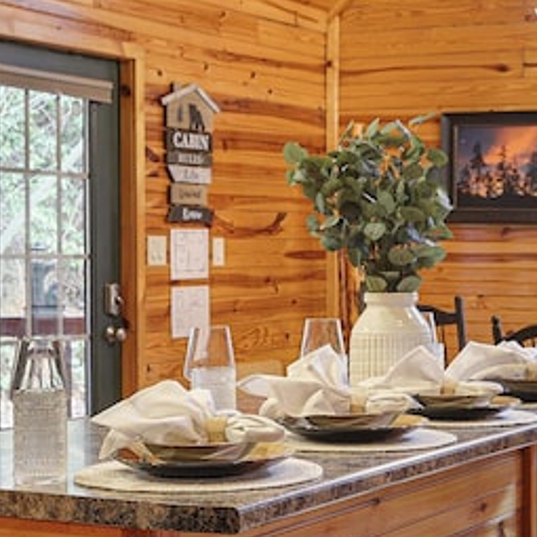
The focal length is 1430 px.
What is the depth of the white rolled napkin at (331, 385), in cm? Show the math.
Endpoints: (259, 408), (411, 399)
True size: about 26.8 cm
Size in the image = sqrt((411 - 259)^2 + (408 - 399)^2) = 152 px
Distance = focal length * true size / size in the image = 1430 * 26.8 / 152 = 252.1 cm
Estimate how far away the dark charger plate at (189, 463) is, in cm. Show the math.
Endpoints: (115, 460), (289, 454)
True size: about 24.8 cm
Size in the image = sqrt((289 - 115)^2 + (460 - 454)^2) = 174 px
Distance = focal length * true size / size in the image = 1430 * 24.8 / 174 = 203.8 cm
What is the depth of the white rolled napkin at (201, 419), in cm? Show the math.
Endpoints: (100, 449), (286, 433)
True size: about 27.1 cm
Size in the image = sqrt((286 - 100)^2 + (449 - 433)^2) = 187 px
Distance = focal length * true size / size in the image = 1430 * 27.1 / 187 = 207.2 cm
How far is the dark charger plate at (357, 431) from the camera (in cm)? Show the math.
Endpoints: (285, 427), (417, 426)
True size: about 22.6 cm
Size in the image = sqrt((417 - 285)^2 + (427 - 426)^2) = 132 px
Distance = focal length * true size / size in the image = 1430 * 22.6 / 132 = 244.8 cm
